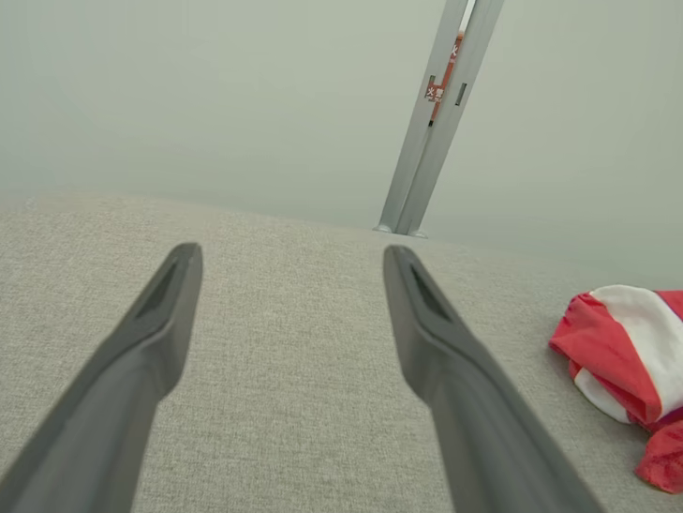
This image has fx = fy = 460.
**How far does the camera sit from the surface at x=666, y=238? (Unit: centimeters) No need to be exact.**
91 cm

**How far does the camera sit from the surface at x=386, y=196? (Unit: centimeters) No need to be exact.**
80 cm

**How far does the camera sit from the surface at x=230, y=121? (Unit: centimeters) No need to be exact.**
70 cm

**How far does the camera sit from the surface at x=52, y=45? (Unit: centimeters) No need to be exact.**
61 cm

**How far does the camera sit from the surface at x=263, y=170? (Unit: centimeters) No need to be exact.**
75 cm

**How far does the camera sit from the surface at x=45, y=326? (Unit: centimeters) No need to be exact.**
26 cm

